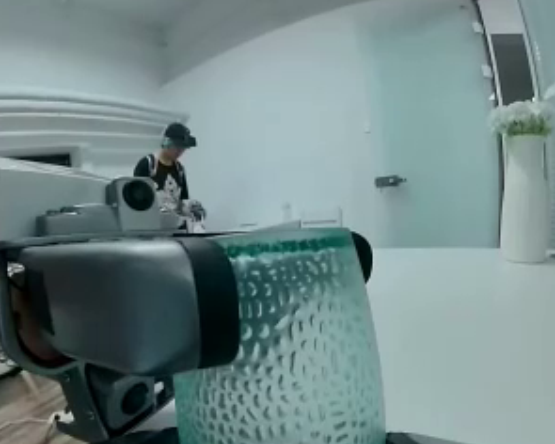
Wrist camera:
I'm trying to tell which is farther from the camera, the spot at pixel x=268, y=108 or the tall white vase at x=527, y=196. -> The spot at pixel x=268, y=108.
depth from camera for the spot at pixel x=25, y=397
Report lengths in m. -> 1.267 m.
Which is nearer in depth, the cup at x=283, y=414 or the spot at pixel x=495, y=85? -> The cup at x=283, y=414.
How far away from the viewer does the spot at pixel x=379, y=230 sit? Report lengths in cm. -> 215.7 cm.
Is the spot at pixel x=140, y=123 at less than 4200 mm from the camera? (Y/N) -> Y.
